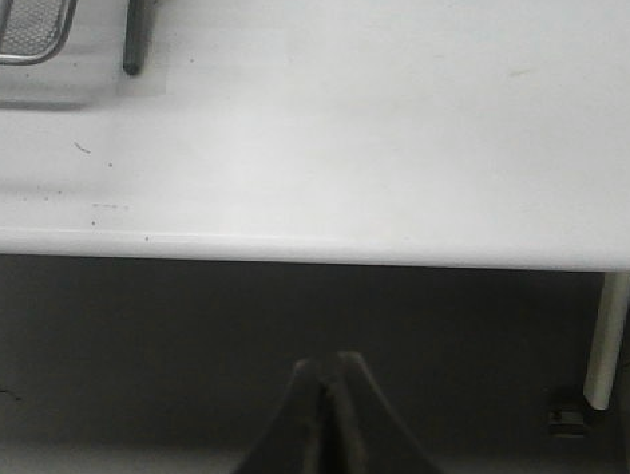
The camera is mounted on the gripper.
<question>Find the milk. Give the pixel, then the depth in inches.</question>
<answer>This photo doesn't show any milk.</answer>
<question>Compare the depth of point <565, 243> and point <264, 437>. Which is farther?</question>
<answer>Point <565, 243></answer>
